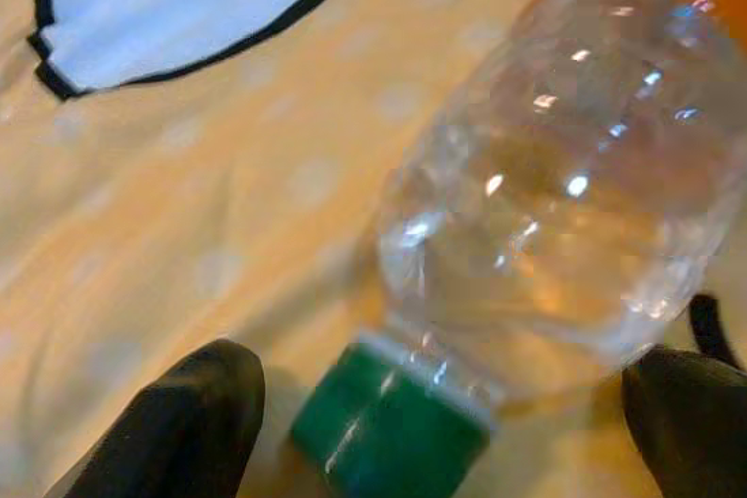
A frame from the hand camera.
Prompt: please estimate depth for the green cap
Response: In this image, the depth of the green cap is roughly 89 millimeters.

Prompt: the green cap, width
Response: In reality, the green cap is 29 millimeters wide.

